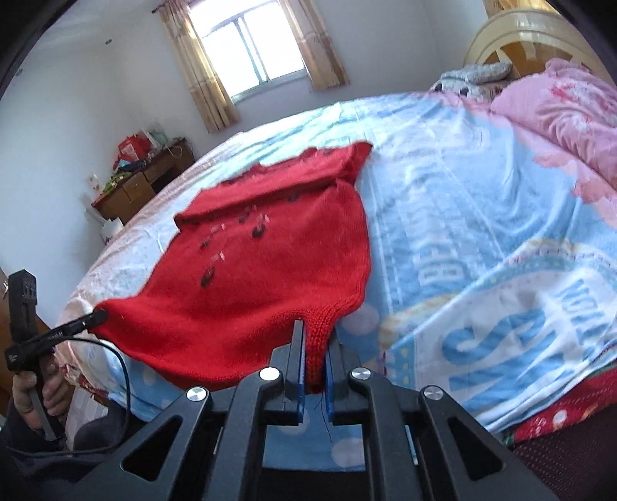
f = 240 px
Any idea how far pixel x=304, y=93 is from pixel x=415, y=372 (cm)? 240.8 centimetres
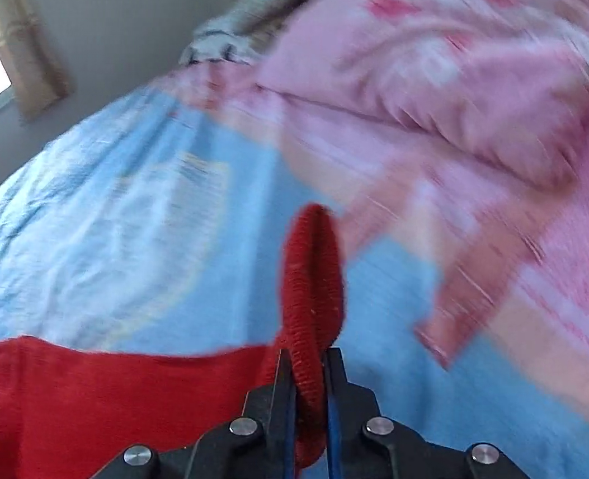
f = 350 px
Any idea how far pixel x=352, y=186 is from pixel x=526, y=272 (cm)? 17.6 centimetres
